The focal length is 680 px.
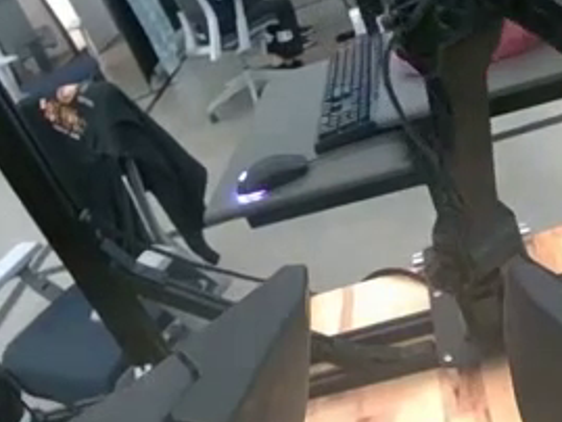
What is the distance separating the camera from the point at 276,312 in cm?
8.5

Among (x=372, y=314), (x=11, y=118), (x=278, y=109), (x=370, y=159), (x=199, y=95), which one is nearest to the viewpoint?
(x=11, y=118)

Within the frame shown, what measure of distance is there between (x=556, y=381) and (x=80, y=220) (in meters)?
0.634

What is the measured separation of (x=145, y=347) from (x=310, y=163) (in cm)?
47.6

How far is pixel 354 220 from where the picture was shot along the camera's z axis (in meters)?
2.751

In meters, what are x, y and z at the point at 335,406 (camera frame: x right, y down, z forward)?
(0.062, 0.215, 0.753)

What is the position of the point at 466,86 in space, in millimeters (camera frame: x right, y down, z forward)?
(147, -98, 517)

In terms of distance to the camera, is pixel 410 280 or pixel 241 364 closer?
pixel 241 364

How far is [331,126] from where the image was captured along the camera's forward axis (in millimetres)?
1161

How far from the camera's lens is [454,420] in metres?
0.669

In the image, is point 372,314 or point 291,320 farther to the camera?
point 372,314

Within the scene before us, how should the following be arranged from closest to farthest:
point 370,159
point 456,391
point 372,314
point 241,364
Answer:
point 241,364
point 456,391
point 372,314
point 370,159

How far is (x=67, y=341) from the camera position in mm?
1889

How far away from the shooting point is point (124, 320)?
2.388 feet

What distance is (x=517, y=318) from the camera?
0.099m

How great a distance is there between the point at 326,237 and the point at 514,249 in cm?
207.3

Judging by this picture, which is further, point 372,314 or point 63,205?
point 372,314

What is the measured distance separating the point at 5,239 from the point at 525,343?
4.276 m

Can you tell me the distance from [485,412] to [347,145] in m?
0.567

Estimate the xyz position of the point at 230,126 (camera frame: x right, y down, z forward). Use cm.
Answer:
(-28.4, -49.9, 400.3)

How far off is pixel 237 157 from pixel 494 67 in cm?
49.6

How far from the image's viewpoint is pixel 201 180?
191.4 centimetres

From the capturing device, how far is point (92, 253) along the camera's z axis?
0.693m
